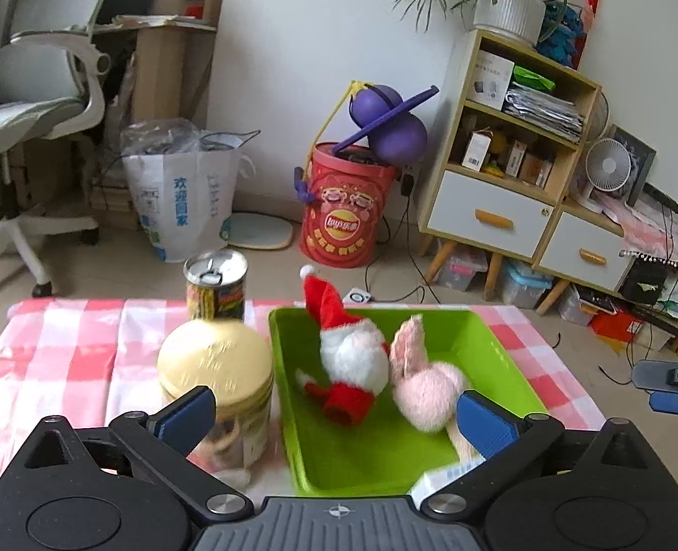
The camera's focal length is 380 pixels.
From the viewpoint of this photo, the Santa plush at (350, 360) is 314 millimeters away.
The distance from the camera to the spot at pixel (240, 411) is 224 millimeters.
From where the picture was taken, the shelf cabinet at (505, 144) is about 1039 millimeters away.
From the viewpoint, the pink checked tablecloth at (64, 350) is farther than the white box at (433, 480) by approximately 137 millimeters.
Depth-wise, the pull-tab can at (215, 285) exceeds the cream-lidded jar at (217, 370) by 48 millimeters.
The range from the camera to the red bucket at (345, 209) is 1080 millimeters.
